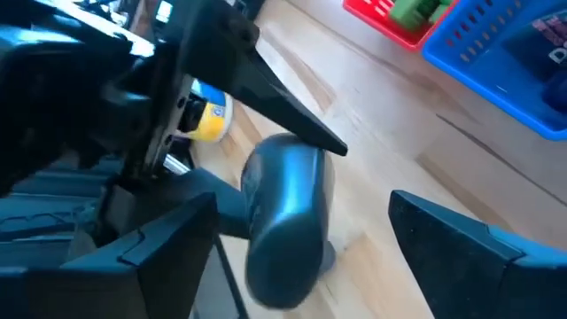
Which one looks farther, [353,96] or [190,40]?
[353,96]

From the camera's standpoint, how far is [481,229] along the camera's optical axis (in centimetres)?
7.3

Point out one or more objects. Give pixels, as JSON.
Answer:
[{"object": "held bottle", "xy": [283, 222]}]

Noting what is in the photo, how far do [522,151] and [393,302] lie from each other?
0.167m

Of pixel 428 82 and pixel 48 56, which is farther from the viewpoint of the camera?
pixel 428 82

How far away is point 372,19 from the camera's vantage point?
273 millimetres

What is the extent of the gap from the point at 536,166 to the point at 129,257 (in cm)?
26.1

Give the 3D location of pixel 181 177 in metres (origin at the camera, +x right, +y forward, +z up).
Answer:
(-0.054, 0.155, -0.010)

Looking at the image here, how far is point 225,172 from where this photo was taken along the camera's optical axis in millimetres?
535

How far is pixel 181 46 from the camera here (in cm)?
12.2

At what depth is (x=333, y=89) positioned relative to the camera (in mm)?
367

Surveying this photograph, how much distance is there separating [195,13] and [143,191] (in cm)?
7.9

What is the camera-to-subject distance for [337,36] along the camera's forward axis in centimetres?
37.7

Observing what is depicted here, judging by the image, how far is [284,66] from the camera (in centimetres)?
45.1

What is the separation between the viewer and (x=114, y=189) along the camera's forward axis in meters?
0.130

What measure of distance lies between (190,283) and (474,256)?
75 millimetres

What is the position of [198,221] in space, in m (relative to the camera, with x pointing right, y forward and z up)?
(-0.026, 0.087, -0.019)

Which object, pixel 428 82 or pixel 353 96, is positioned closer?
pixel 428 82
